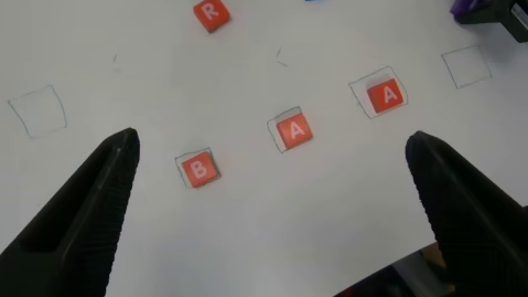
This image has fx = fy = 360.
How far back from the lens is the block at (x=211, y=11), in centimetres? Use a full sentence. The depth of the block at (x=211, y=11) is 39.3 centimetres.
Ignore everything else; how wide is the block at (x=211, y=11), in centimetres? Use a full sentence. A grasp on the block at (x=211, y=11) requires a jaw opening of about 2.9 centimetres.
